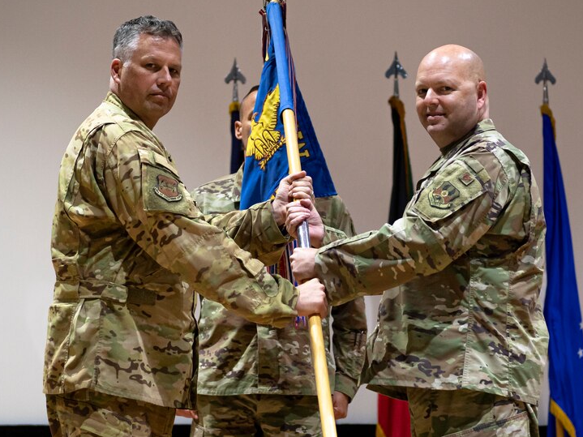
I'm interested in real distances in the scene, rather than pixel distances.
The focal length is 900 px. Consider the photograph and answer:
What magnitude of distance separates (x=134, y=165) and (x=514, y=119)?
117 inches

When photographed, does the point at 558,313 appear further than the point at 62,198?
Yes

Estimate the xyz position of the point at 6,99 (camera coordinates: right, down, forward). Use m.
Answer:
(-1.52, -0.63, 4.77)

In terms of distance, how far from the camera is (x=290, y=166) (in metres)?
2.96

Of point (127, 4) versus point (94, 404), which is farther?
point (127, 4)

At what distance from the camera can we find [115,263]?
2434 mm

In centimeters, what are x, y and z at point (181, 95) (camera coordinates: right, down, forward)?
(-59, -66, 482)

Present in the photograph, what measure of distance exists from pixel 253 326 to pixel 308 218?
1.59 feet

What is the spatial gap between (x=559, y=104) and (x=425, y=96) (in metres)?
2.26

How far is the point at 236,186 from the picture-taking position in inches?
140

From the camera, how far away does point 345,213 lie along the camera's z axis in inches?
136

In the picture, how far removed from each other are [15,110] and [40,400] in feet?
5.02

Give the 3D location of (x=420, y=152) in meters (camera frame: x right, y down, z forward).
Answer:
(0.69, -0.36, 4.83)

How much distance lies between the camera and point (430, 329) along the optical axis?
267cm

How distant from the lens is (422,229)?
8.62 ft

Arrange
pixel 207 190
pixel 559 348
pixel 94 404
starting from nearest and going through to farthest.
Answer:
pixel 94 404 < pixel 207 190 < pixel 559 348

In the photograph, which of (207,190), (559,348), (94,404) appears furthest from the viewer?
(559,348)

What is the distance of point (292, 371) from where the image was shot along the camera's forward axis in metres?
3.11

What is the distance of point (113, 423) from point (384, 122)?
9.45ft

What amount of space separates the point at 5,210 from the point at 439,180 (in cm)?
280

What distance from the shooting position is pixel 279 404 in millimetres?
3129

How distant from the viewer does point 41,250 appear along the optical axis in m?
4.69

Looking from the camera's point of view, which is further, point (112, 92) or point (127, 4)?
point (127, 4)
